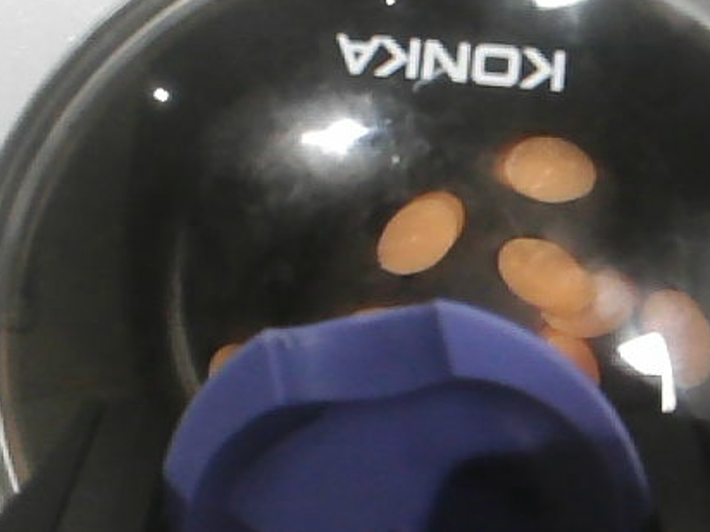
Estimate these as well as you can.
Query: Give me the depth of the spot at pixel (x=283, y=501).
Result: 9.1 cm.
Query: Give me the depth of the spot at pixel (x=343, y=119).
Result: 20.5 cm.
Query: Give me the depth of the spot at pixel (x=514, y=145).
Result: 21.2 cm.
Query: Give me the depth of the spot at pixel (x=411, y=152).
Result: 21.1 cm.
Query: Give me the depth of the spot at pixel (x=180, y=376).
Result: 23.6 cm.
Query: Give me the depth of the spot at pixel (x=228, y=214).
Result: 22.0 cm.
